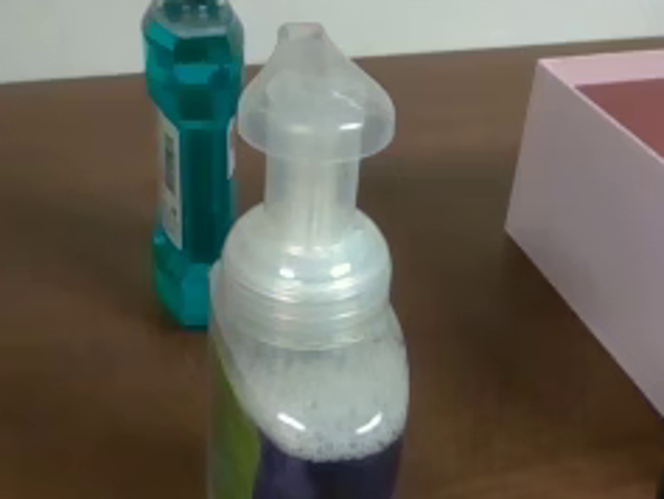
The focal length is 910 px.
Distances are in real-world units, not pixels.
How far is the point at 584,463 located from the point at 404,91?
325 mm

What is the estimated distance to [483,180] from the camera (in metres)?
0.517

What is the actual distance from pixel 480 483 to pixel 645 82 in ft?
0.710

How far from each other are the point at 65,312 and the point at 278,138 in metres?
0.226

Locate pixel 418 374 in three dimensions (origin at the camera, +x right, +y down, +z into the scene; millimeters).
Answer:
(34, 50, 382)

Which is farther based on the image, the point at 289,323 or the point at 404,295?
the point at 404,295

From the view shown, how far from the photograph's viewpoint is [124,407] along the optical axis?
0.351m

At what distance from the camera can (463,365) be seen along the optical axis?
388 mm

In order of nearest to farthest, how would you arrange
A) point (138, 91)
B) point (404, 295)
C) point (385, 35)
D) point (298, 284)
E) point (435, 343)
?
point (298, 284)
point (435, 343)
point (404, 295)
point (138, 91)
point (385, 35)

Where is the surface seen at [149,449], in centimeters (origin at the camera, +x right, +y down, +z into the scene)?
(-6.7, 7.3, 33.5)

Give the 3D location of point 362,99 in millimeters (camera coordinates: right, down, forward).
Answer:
(7, -35, 210)

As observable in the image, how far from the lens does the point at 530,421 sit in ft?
1.198

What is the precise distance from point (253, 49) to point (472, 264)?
270 mm

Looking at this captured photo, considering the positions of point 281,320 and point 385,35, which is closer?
point 281,320

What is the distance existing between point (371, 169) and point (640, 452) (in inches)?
8.79

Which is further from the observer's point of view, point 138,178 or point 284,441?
point 138,178

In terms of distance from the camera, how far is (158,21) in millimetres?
332

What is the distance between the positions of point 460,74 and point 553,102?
0.765ft

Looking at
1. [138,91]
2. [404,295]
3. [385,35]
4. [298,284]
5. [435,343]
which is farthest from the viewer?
[385,35]

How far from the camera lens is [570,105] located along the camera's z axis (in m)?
0.405

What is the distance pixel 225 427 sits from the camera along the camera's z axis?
0.790 feet

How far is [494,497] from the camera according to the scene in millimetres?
332

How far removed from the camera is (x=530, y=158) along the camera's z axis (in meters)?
0.444
